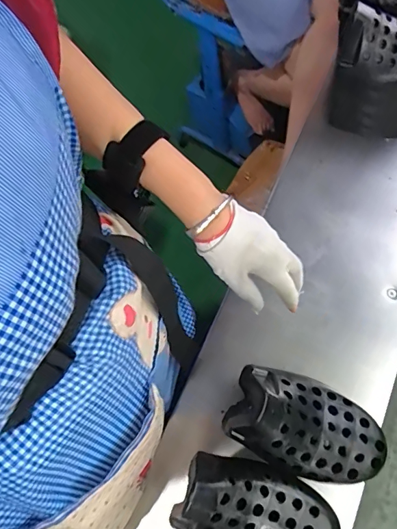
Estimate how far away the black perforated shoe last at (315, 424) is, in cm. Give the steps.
Opposite edges: (238, 382), (387, 451)
Physical size ≈ 12.7 cm
Apparent size = √((387 − 238)² + (451 − 382)²) = 164 px
Focal length ≈ 430 px
Depth = focal length × physical size ÷ apparent size = 430 × 12.7 ÷ 164 = 33.3 cm
